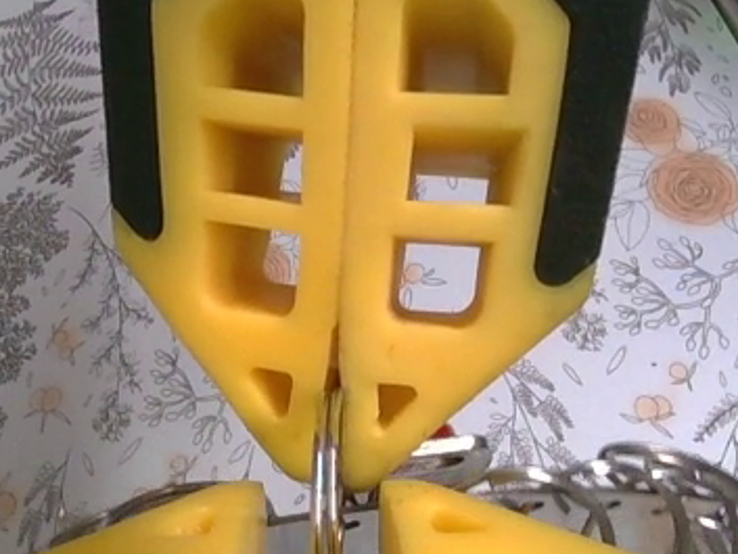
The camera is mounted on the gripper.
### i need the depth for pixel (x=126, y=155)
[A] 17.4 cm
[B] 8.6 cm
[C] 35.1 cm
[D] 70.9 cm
B

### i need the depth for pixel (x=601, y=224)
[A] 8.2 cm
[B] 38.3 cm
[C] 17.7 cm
A

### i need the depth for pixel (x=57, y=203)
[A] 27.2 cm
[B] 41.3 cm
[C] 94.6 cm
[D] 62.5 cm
B

